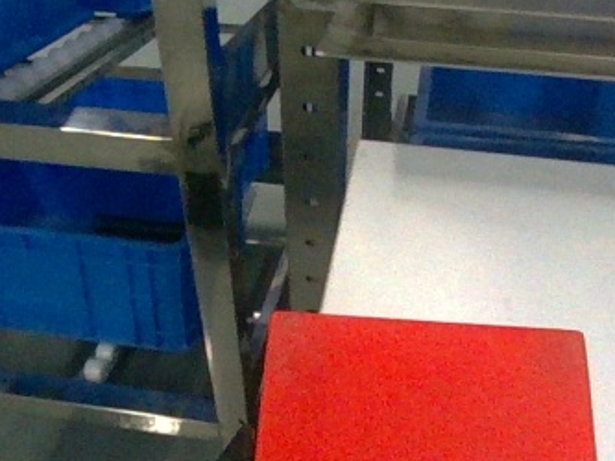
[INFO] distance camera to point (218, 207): 0.67 metres.
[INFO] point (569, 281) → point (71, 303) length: 0.72 metres.
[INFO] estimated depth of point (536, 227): 0.45 metres.
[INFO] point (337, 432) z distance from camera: 0.07 metres.
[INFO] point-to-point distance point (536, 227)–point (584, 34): 0.11 metres.
